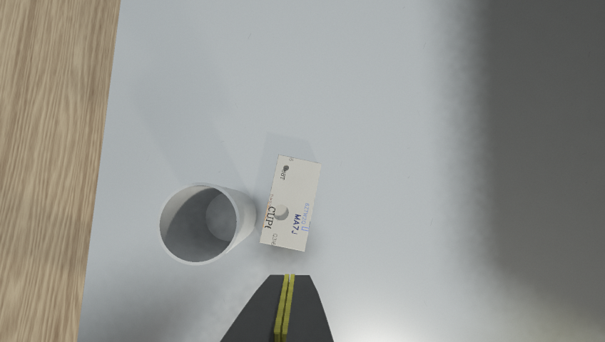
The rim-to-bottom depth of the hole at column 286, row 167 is 5 mm.
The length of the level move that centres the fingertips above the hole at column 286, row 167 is 70 mm.
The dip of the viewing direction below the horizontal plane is 82 deg.
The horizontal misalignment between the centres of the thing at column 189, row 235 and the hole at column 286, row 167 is 63 mm.
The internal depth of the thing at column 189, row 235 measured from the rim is 77 mm.
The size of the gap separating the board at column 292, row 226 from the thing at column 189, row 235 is 8 mm.
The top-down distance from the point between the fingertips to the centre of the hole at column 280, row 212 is 34 mm.
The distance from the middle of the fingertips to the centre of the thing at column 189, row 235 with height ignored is 60 mm.
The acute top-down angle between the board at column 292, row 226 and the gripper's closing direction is 79 deg.
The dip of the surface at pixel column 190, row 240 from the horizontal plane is 90 deg.
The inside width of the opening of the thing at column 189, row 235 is 43 mm.
